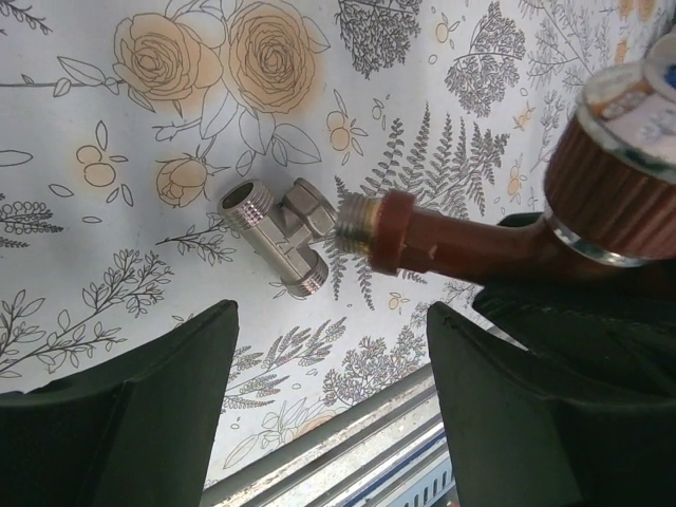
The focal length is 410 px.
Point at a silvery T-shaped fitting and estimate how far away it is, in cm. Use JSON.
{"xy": [280, 229], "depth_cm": 16.0}
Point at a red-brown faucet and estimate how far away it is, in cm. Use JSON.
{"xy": [602, 237], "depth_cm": 8.7}
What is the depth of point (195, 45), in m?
0.137
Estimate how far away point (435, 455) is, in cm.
31.2
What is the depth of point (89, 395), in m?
0.067
